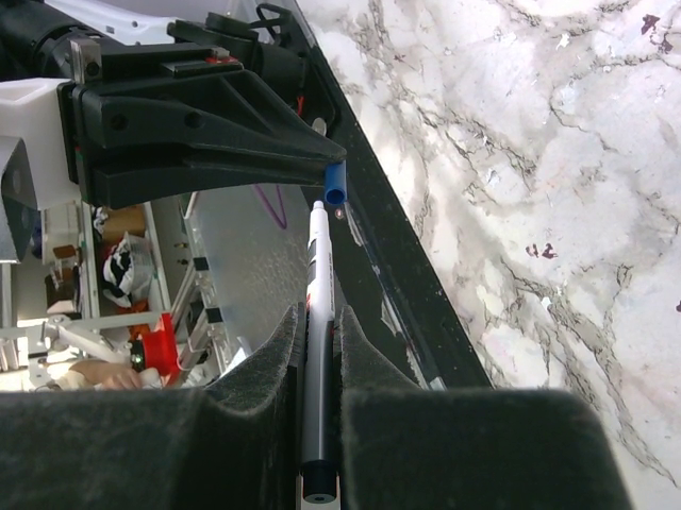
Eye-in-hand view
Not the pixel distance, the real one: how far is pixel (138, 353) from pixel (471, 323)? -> 0.904 m
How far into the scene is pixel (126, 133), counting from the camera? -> 0.182 m
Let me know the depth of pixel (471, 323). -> 0.326 m
